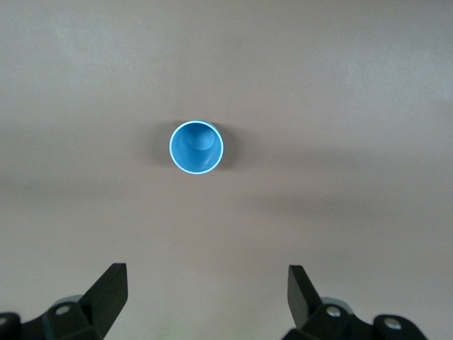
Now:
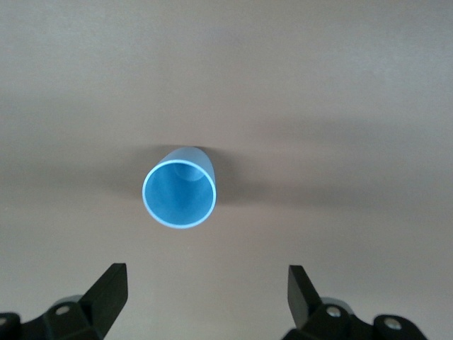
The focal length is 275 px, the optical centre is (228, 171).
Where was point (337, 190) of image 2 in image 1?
[316, 157]
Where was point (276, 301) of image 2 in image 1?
[270, 255]
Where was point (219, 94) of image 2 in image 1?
[224, 80]
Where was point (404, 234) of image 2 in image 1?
[372, 195]
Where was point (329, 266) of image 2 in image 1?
[313, 223]
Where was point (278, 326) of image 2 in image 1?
[272, 280]
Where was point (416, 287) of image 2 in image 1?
[385, 242]
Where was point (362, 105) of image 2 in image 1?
[332, 89]
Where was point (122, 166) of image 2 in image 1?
[147, 137]
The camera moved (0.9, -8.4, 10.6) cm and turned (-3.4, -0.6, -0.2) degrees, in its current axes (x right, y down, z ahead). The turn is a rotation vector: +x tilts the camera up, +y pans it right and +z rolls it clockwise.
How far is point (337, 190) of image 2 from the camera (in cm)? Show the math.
Match in image 1: (316, 157)
Lens distortion: small
Corrected for the turn = (316, 157) rotated by (3.4, 0.6, 0.2) degrees = (320, 141)
Shift in y = 141 - 190 = -49 px
Pixels from centre = 141 - 171 = -30 px
Depth = (focal length × move down - pixels from centre × move ahead) / shift = (275 × (-8.4) - (-30) × 10.6) / (-49) = (-2310 - (-318)) / (-49) = -1992 / (-49) = 40.7 cm
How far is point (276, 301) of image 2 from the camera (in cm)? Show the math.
Match in image 1: (270, 255)
Lens distortion: small
Corrected for the turn = (270, 255) rotated by (3.4, 0.6, 0.2) degrees = (272, 238)
Shift in y = 238 - 301 = -63 px
Pixels from centre = 238 - 171 = 67 px
Depth = (focal length × move down - pixels from centre × move ahead) / shift = (275 × (-8.4) - 67 × 10.6) / (-63) = (-2310 - 710.2) / (-63) = -3020.2 / (-63) = 47.9 cm
